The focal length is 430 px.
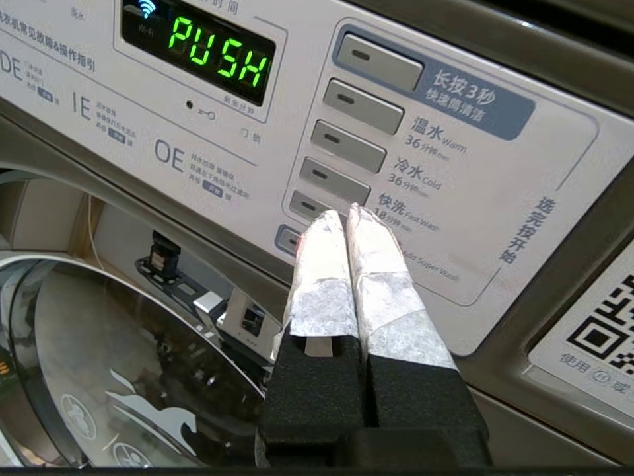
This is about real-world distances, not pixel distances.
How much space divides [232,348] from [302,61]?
0.564 ft

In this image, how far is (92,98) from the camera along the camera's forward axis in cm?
20.6

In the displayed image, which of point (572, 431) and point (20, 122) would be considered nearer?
point (572, 431)

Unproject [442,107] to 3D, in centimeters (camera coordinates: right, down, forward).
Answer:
(4.2, -4.4, 14.4)

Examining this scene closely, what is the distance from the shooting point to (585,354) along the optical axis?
161mm

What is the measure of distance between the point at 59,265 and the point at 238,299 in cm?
17.0

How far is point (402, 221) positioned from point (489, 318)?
53 millimetres

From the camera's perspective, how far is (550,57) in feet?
0.418

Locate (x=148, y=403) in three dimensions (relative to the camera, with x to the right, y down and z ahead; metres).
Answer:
(-0.138, 0.136, 0.345)

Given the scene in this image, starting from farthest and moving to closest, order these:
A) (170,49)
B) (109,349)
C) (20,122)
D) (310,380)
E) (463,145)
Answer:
(109,349), (20,122), (170,49), (463,145), (310,380)

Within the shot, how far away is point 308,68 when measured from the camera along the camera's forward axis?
6.13 inches

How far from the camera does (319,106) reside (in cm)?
16.0

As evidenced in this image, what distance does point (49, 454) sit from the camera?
0.521 m

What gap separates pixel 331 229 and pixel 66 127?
0.181 m

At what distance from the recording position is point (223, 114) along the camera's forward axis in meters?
0.179

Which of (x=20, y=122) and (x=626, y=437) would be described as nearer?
(x=626, y=437)

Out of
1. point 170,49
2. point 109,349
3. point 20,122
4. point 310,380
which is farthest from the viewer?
point 109,349

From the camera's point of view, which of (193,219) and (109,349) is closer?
(193,219)

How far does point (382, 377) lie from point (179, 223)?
0.169 metres

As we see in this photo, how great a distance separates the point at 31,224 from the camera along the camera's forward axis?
0.295 meters

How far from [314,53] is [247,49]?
2.9 centimetres

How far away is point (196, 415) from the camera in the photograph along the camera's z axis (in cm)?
32.5

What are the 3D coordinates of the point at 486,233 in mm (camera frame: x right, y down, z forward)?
(62, -2, 156)
